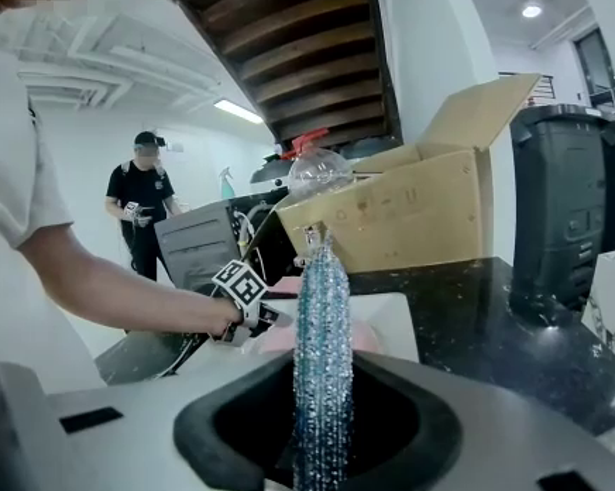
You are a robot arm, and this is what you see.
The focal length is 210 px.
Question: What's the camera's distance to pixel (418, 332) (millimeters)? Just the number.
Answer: 317

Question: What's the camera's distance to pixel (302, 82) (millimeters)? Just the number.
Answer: 1628

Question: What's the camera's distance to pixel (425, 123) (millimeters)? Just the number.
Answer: 1188

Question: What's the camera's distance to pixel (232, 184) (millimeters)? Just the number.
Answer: 1184

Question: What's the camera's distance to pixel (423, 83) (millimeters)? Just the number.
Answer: 997

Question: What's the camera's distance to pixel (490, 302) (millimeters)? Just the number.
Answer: 312

